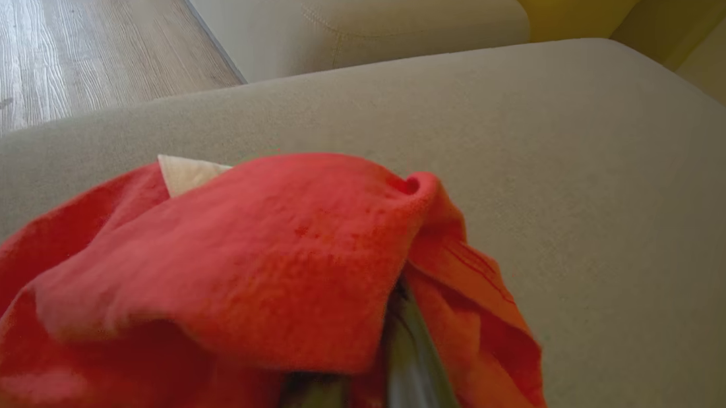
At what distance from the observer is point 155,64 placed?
35.11 inches

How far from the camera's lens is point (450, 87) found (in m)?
0.40

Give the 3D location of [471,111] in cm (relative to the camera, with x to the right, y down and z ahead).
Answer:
(12.5, -10.7, 37.3)

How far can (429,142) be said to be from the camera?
323 millimetres

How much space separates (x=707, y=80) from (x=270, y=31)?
116.7 centimetres

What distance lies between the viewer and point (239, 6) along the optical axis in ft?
2.05

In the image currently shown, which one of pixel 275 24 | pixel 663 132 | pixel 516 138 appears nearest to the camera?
pixel 516 138

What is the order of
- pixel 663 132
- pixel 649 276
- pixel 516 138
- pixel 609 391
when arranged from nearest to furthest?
pixel 609 391 → pixel 649 276 → pixel 516 138 → pixel 663 132

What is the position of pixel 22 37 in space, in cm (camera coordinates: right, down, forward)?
(-96.1, -47.1, 86.1)

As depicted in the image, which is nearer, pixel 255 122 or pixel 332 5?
pixel 255 122

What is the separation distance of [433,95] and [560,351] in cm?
28.1

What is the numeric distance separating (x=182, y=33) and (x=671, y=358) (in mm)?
1279

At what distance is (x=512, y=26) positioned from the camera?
66.6 cm

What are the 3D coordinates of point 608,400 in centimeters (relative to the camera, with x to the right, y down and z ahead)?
(15.6, 12.5, 20.3)

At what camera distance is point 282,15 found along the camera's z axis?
0.52 metres

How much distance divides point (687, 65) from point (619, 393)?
3.662 ft

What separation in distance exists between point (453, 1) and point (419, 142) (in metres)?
0.44

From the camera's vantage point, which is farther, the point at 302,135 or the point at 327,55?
the point at 327,55

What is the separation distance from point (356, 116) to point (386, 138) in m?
0.04

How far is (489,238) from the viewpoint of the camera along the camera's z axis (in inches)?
10.28

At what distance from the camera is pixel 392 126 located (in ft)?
1.07

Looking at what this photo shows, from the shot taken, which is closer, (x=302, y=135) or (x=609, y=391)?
(x=609, y=391)

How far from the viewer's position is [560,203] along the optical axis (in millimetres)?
303
